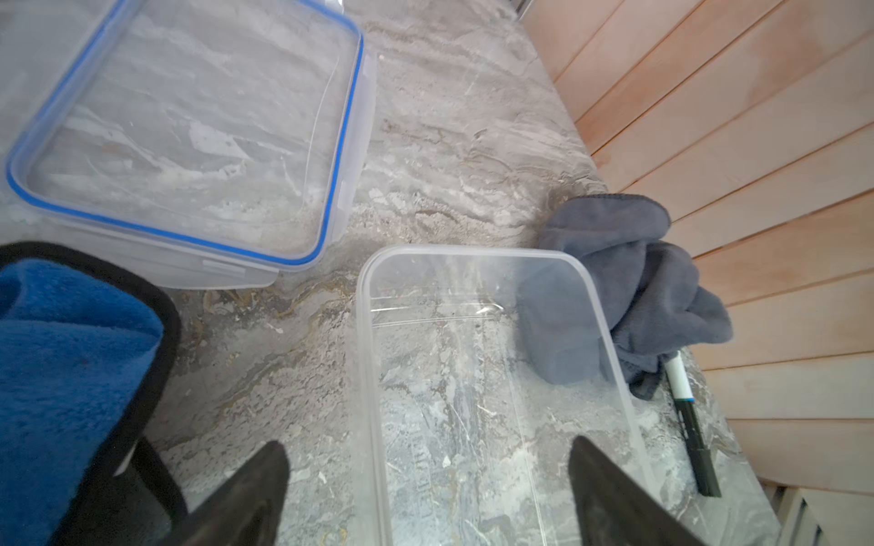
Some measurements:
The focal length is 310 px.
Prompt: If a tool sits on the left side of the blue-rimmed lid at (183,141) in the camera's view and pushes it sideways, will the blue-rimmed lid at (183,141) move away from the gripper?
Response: no

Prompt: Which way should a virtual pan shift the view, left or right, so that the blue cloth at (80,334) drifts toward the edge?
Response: right

